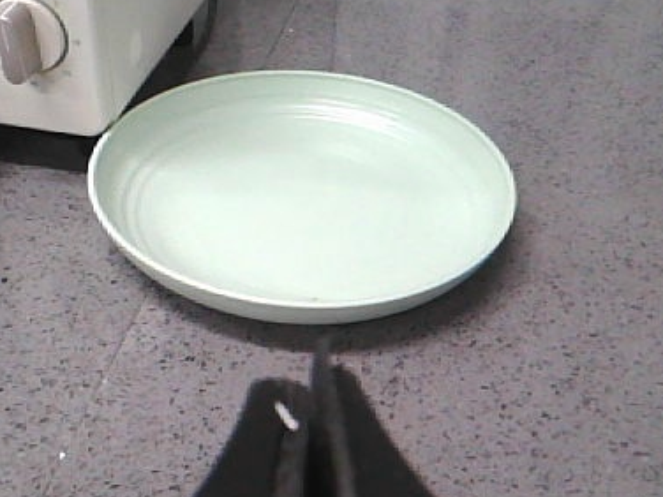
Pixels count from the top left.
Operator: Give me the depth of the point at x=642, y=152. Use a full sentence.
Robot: The point at x=642, y=152 is at a depth of 48.8 cm.
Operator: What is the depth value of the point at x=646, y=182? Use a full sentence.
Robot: The distance between the lens and the point at x=646, y=182 is 46.4 cm.
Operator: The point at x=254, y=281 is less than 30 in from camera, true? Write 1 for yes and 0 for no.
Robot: 1
